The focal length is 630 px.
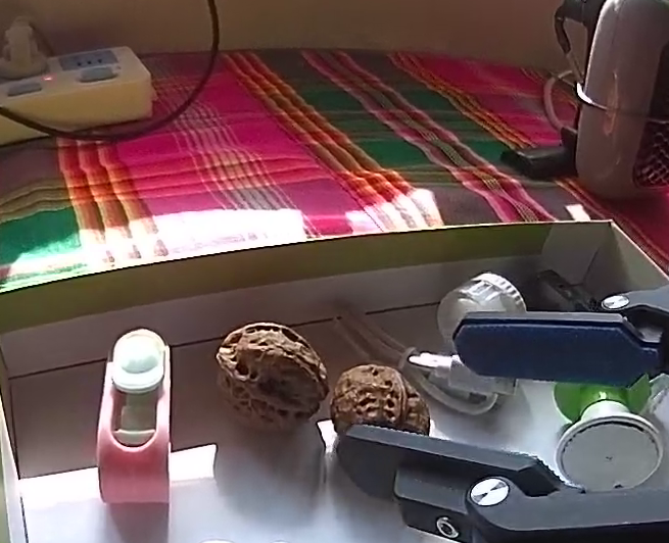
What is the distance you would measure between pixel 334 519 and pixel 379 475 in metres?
0.031

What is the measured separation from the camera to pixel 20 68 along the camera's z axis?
0.327 m

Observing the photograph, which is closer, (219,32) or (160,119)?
(160,119)

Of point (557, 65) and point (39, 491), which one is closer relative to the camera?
point (39, 491)

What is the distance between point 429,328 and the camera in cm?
22.9

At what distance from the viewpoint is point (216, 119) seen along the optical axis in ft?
1.174

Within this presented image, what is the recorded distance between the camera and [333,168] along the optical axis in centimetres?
32.3

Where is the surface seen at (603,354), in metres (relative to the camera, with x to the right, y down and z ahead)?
(0.067, 0.017, 0.147)

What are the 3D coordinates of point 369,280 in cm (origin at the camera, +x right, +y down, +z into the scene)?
(1.2, 0.3, 21.7)

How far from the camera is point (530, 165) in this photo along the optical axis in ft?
1.203

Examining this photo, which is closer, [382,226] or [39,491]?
[39,491]

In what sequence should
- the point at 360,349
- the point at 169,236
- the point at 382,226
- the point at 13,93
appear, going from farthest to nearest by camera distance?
the point at 13,93 > the point at 382,226 > the point at 169,236 > the point at 360,349

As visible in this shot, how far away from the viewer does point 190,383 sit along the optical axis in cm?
18.6

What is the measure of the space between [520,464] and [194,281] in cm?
11.4

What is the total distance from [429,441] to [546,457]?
83 mm

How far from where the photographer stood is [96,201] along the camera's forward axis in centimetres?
26.3

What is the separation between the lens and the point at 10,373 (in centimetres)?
17.4

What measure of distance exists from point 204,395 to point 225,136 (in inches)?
7.62

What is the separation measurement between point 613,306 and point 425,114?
0.290 m

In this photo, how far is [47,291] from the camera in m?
0.165

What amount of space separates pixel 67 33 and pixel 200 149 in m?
0.186

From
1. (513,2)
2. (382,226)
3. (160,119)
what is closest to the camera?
(382,226)

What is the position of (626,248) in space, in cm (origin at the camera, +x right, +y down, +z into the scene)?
(12.3, -1.5, 24.7)
